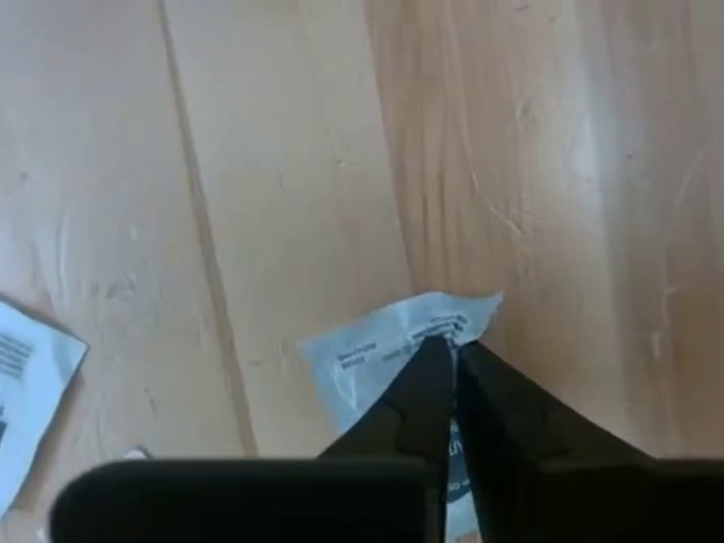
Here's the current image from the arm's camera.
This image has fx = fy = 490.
**Say the depth of the small white square packet near [368, 355]. (Unit: inches) A rough figure will do. Answer in JSON.**
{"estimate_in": 4}

**Please determine how far apart the point at [444, 246] and the point at [73, 70] are. (Unit: inches) A rough figure will do. Answer in JSON.**
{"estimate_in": 4}

**Camera-to-point at [572, 53] range, in inches? A rough figure will do. Answer in JSON.**
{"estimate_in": 4}

